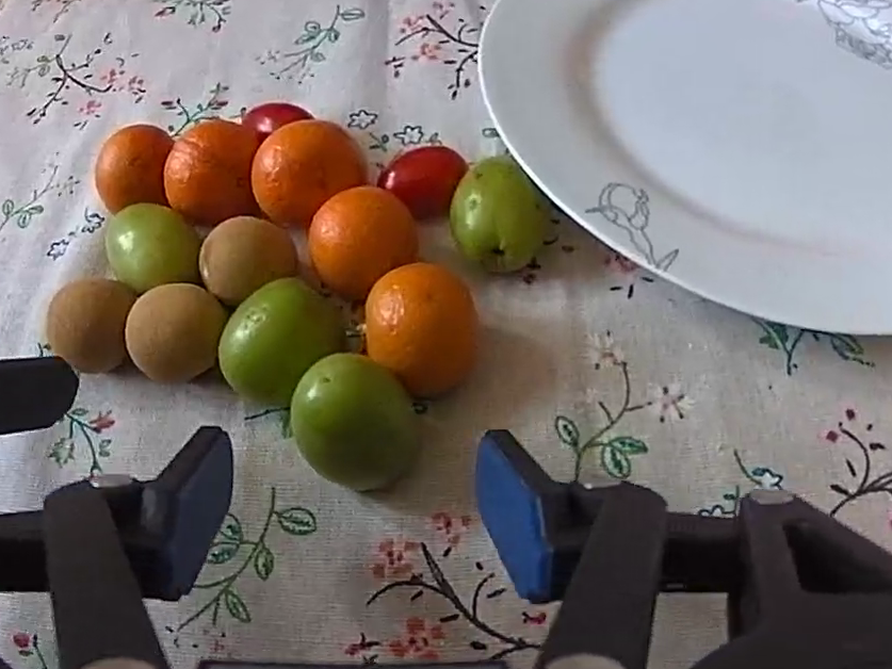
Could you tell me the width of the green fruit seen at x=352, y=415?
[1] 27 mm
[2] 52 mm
1
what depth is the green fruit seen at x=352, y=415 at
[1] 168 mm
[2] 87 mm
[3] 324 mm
1
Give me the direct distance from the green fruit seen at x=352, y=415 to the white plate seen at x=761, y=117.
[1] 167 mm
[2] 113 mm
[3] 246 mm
1
